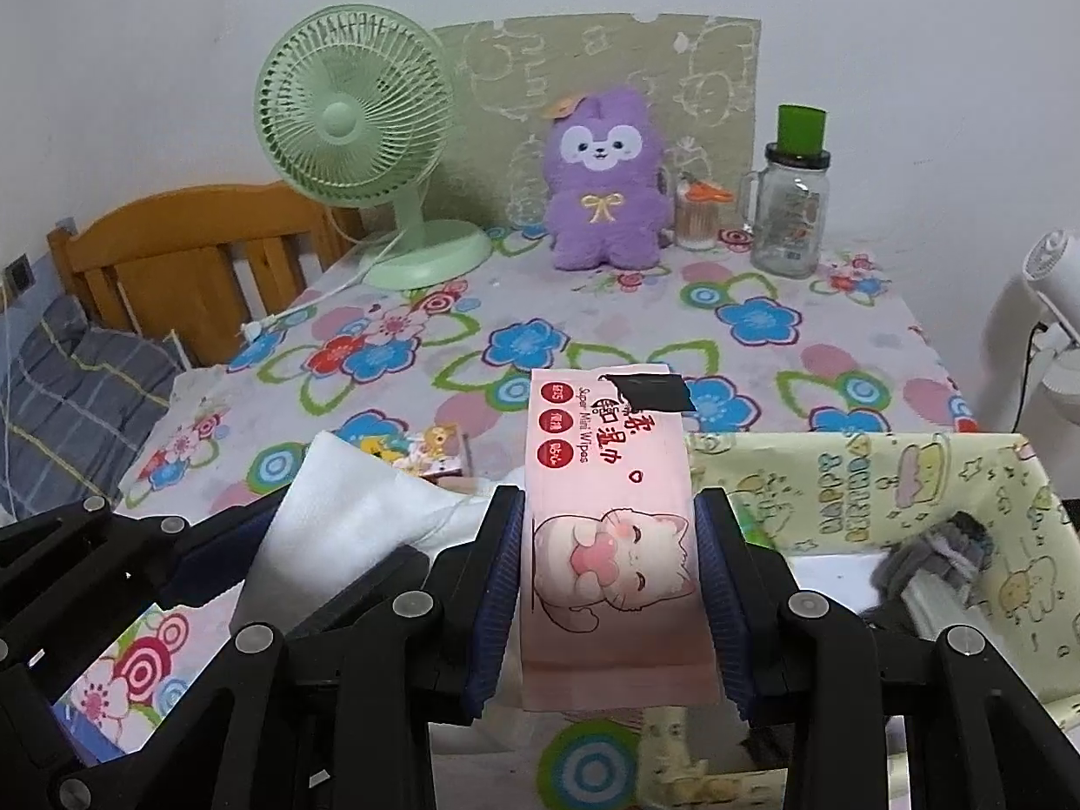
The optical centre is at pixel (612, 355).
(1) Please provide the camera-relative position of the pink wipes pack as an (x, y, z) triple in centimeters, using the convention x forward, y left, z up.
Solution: (10.1, -0.1, -5.4)
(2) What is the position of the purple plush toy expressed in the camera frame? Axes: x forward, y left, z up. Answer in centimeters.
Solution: (55.9, 0.8, 22.5)
